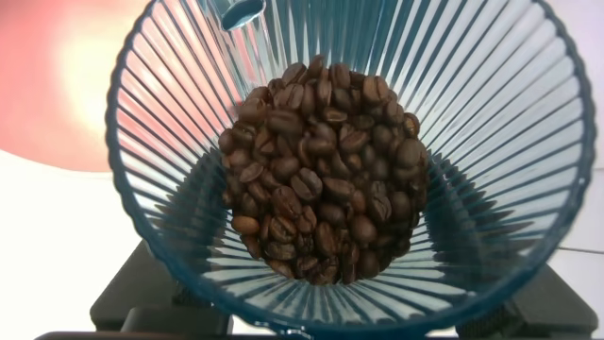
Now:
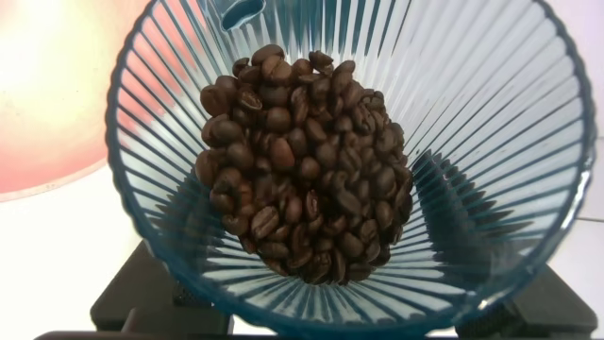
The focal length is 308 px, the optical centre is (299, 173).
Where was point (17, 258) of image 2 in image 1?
[126, 240]
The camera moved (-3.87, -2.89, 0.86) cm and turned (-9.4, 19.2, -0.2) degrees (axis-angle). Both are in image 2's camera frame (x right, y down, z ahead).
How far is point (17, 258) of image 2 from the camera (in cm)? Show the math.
Same point in image 1: (126, 240)
Lens distortion: small
Without the rotation = (126, 240) rotated by (9.4, -19.2, 0.2) degrees = (-41, 199)
Disparity in y = 199 - 258 = -59 px
Pixels from centre = 199 - 173 = 26 px
Depth = (focal length * move down - pixels from centre * move ahead) / disparity = (308 * (-2.89) - 26 * 0.86) / (-59) = (-890.12 - 22.36) / (-59) = -912.48 / (-59) = 15.5 cm
